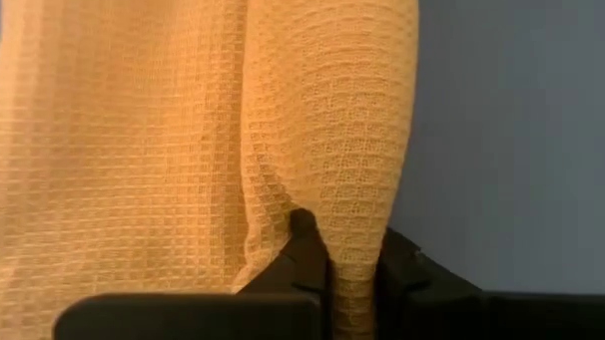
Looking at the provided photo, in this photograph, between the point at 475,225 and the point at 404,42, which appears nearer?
the point at 404,42

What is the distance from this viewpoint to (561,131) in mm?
112

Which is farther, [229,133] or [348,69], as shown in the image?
[229,133]

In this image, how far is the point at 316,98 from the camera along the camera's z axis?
3.51 inches

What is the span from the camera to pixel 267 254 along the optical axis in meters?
0.102

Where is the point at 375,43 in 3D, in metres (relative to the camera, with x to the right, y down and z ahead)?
(0.019, -0.033, 0.084)

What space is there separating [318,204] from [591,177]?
0.100 meters

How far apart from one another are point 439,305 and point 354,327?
0.036 metres

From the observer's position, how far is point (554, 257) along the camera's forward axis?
0.108 meters

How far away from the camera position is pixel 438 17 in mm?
115

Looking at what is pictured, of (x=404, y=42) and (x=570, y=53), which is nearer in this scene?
(x=404, y=42)

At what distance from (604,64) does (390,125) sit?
9.5cm

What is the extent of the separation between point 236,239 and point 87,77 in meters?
0.077

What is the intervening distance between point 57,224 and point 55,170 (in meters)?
0.018

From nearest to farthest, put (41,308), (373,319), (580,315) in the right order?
(580,315) < (373,319) < (41,308)

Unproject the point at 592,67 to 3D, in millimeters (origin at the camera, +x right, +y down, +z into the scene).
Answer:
(104, -37, 113)

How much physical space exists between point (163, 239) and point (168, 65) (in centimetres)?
6.3

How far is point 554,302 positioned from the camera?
34 millimetres

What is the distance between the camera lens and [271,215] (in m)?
0.103

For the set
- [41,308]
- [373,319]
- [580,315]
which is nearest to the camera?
[580,315]

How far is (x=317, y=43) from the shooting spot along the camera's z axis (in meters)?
0.090

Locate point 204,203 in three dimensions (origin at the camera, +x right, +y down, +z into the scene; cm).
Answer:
(-3.4, 1.2, 11.2)

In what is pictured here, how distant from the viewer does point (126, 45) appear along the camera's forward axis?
0.119 metres
